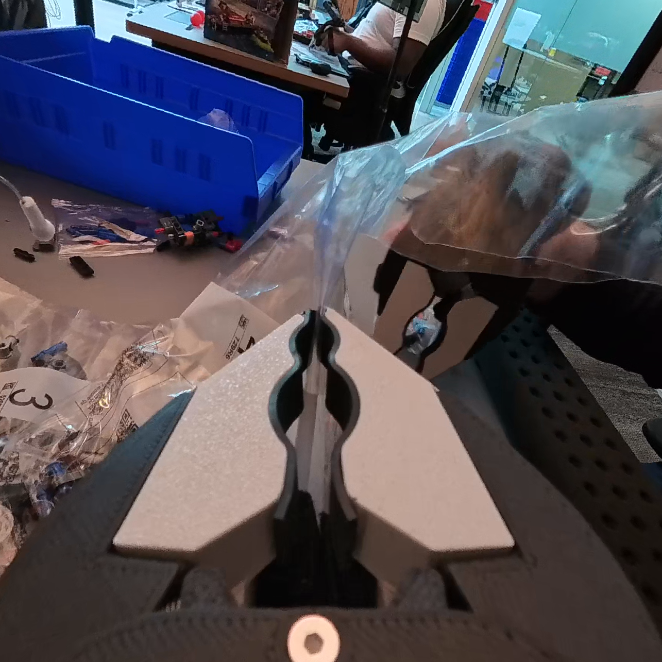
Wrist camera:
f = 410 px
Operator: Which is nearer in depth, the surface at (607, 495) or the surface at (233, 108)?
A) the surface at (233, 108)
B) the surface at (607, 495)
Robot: B
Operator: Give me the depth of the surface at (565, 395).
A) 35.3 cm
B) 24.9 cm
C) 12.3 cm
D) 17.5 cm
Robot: A
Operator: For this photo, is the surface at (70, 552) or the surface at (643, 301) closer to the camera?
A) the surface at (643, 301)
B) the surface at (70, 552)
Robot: B
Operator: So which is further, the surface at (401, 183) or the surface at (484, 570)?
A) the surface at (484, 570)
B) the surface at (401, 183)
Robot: B
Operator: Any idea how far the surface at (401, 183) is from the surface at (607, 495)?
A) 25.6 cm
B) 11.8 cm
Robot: A
